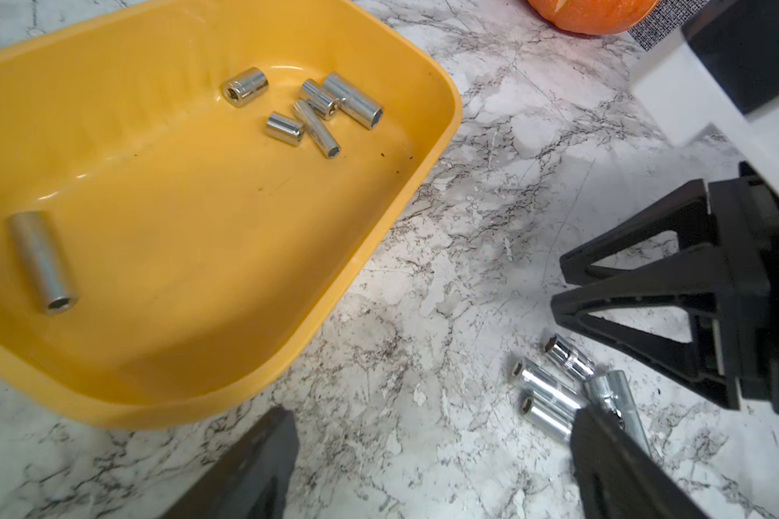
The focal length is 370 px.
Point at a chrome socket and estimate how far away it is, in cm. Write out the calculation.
Location: (359, 106)
Endpoints: (325, 81), (379, 121)
Size in pixels = √((379 - 325)² + (121 - 81)²) = 67 px
Physical size ≈ 4.7 cm
Depth = focal length · physical size / size in pixels = 370 · 4.7 / 67 = 26.0 cm
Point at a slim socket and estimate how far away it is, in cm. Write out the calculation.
Location: (320, 134)
Endpoints: (296, 101), (336, 155)
Size in pixels = √((336 - 296)² + (155 - 101)²) = 67 px
Physical size ≈ 4.6 cm
Depth = focal length · physical size / size in pixels = 370 · 4.6 / 67 = 25.4 cm
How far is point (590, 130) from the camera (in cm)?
38.7
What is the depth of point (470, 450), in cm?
18.6
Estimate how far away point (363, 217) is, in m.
0.230
